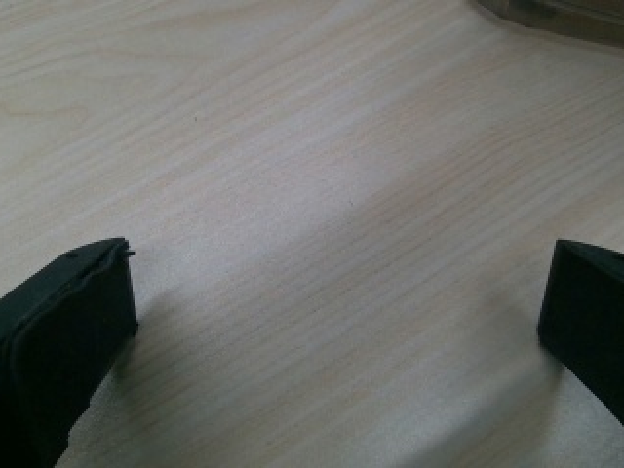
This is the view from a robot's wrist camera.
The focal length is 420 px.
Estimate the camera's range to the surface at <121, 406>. 9.1 cm.
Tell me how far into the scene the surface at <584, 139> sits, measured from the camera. 12.6 cm.
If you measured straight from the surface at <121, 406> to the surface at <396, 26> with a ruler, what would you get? 14.1 cm.
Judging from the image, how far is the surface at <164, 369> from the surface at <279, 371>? 2.6 cm.
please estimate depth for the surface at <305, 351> 9.7 cm.
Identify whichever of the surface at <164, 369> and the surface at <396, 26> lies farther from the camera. The surface at <396, 26>.
